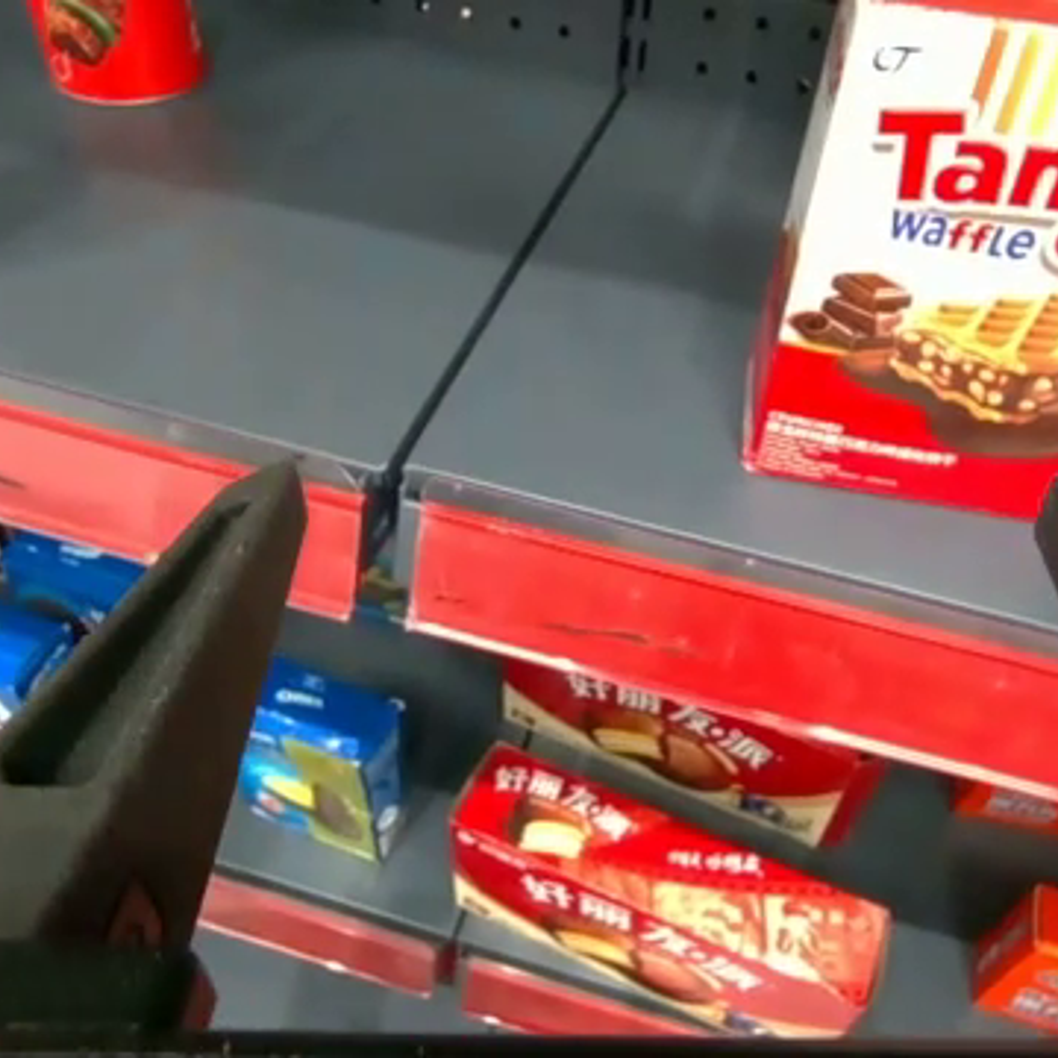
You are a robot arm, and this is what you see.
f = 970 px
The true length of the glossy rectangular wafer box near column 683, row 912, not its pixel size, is 23.7 centimeters.
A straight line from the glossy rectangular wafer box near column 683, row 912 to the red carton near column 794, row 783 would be 13.5 centimeters long.
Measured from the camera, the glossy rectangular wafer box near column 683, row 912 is 51.1 centimeters away.
